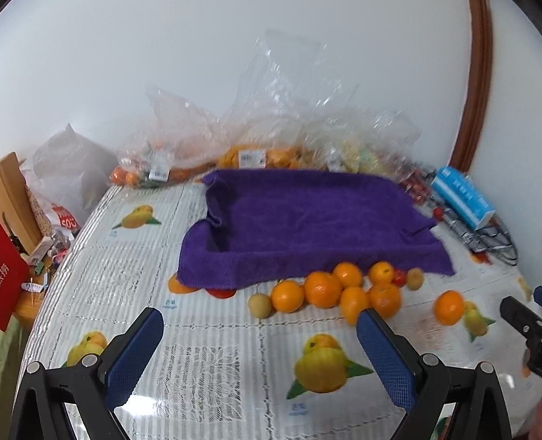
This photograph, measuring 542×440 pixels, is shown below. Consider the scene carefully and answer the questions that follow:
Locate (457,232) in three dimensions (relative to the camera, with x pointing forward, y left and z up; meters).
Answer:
(0.359, -0.373, -0.013)

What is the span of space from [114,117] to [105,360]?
620mm

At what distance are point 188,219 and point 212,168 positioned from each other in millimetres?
172

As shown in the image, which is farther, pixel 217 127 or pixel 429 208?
pixel 429 208

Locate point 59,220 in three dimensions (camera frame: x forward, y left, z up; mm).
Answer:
(432, 556, 18)

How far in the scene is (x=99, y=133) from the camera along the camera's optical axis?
47.7 cm

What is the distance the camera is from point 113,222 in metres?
0.329

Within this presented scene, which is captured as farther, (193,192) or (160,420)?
(193,192)

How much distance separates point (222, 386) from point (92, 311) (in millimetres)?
178

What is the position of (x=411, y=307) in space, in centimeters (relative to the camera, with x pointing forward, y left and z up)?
(23.8, -17.6, -10.3)

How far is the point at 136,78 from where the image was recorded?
419 mm

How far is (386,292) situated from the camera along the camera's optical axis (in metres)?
0.220

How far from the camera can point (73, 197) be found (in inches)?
15.67

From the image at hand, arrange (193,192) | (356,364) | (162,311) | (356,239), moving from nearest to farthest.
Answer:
(356,364)
(162,311)
(356,239)
(193,192)

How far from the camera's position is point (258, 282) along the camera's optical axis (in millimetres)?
257

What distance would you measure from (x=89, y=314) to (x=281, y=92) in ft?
1.231

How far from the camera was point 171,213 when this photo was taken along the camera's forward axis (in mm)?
353

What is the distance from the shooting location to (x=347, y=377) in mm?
172

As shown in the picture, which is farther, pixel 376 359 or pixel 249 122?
pixel 249 122

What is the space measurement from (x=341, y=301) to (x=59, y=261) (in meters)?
0.670

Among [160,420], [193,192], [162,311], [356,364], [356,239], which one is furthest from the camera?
[193,192]

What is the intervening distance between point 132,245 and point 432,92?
31.23 inches

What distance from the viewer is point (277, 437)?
12.8 centimetres
